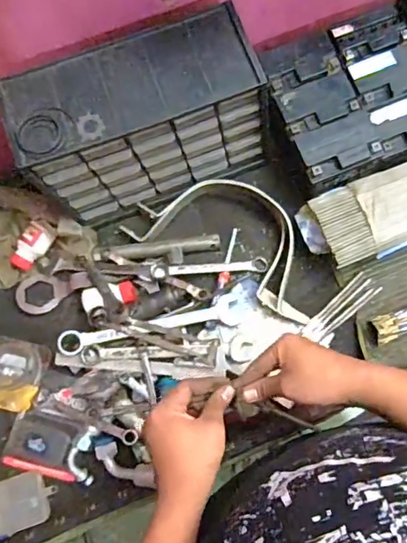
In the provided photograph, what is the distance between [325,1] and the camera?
744 mm

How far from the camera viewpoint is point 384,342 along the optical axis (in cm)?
68.7

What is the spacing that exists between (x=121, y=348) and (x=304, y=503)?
15.96 inches

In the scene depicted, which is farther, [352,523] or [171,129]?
[171,129]

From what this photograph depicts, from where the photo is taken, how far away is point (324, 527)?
32.1 cm

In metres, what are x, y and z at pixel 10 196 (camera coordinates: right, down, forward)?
(-0.274, -0.108, 0.791)

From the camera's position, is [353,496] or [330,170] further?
[330,170]

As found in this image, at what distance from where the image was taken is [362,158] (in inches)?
26.76

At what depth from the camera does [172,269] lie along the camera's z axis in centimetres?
73.3

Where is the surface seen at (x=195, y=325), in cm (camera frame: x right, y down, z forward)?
(-0.9, 7.7, 73.6)

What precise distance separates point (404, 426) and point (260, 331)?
0.979ft

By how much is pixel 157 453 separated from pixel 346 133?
0.47 metres

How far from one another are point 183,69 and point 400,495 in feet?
1.66

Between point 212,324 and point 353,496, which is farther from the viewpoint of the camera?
point 212,324

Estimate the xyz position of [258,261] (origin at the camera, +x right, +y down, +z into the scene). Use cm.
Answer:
(8.3, -1.4, 75.1)

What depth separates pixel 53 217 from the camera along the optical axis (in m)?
0.75

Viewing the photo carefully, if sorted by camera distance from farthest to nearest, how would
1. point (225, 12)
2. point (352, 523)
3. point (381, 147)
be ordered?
1. point (381, 147)
2. point (225, 12)
3. point (352, 523)

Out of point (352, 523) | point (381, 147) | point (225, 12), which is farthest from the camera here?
point (381, 147)

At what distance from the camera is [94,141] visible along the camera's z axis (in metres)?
0.60

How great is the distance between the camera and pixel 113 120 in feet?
1.99

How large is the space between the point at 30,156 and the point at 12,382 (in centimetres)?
32.9

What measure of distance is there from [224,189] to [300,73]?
19.8cm

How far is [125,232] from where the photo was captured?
771mm
